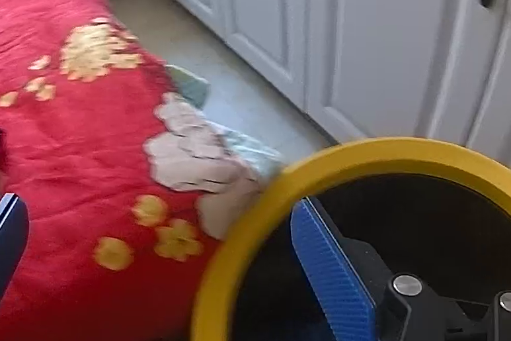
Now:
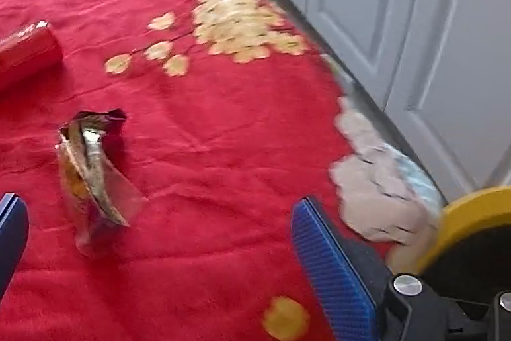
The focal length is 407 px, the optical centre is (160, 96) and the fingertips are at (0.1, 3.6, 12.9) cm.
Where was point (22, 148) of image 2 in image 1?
out of view
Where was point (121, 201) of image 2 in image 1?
[0, 188]
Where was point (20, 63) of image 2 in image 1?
out of view
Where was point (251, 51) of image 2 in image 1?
[96, 71]
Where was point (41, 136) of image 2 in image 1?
out of view
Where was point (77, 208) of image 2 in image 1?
out of view
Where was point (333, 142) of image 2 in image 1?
[151, 125]
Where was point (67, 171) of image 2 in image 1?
out of view
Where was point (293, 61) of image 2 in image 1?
[127, 73]
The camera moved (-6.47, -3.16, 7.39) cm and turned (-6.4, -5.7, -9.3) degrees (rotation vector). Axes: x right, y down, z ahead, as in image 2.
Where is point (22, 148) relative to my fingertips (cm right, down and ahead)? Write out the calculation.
Same point in image 1: out of view, so can't triangulate
Depth ≈ 21.3 cm
Right of the camera ≈ -7.6 cm
Down from the camera ≈ 2.9 cm
Offset = (right, down, depth) − fingertips = (-7.6, 2.9, 21.3) − (0.1, 3.6, 12.9) = (-7.7, -0.7, 8.4) cm
Would closing now pinch that exact spot? no
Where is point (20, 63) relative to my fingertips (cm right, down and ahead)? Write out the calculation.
Same point in image 1: out of view, so can't triangulate
Depth ≈ 24.7 cm
Right of the camera ≈ -8.9 cm
Down from the camera ≈ -2.1 cm
Offset = (right, down, depth) − fingertips = (-8.9, -2.1, 24.7) − (0.1, 3.6, 12.9) = (-9.0, -5.7, 11.8) cm
Would closing now pinch that exact spot? no
